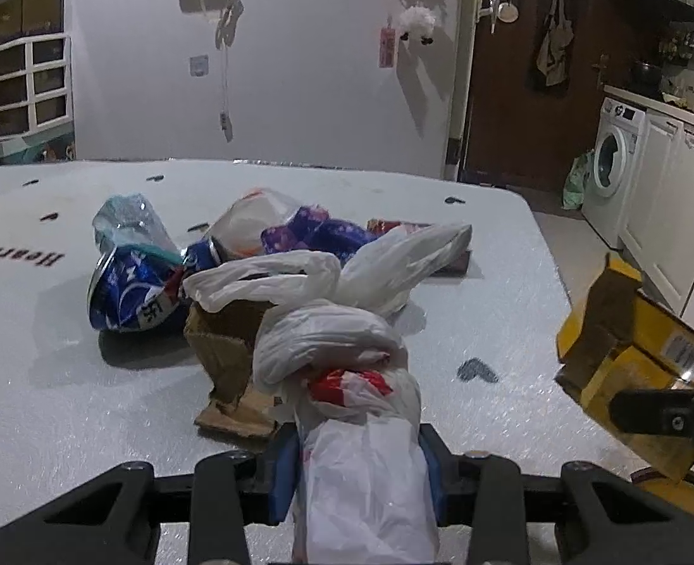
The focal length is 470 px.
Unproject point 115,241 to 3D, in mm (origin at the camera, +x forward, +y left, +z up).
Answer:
(331, 177, 34)

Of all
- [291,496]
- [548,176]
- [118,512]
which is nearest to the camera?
[118,512]

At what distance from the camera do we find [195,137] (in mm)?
1263

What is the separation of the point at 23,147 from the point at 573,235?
2.719 metres

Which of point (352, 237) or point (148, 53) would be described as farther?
point (148, 53)

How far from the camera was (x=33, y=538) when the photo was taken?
0.184 feet

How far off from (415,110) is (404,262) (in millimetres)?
1059

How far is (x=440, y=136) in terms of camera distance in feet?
3.773

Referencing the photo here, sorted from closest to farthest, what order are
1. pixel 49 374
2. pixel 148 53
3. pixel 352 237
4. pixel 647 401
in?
pixel 647 401
pixel 49 374
pixel 352 237
pixel 148 53

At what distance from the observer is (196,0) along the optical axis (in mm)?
1065

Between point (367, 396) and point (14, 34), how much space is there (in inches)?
57.99

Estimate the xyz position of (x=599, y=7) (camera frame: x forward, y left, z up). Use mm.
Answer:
(2474, -1676, 1917)

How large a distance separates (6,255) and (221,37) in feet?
3.006

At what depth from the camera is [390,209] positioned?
1.824 feet

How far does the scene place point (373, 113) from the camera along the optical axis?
3.765ft

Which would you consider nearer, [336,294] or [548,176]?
[336,294]

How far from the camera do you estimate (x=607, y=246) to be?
97.64 inches

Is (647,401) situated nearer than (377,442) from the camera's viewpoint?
No

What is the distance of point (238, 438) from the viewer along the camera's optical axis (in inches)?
9.59

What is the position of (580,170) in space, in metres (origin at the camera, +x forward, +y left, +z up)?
(2.817, -1.540, 0.777)

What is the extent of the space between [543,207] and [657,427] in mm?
3073

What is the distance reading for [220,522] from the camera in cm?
7.2

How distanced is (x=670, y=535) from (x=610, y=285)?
155mm
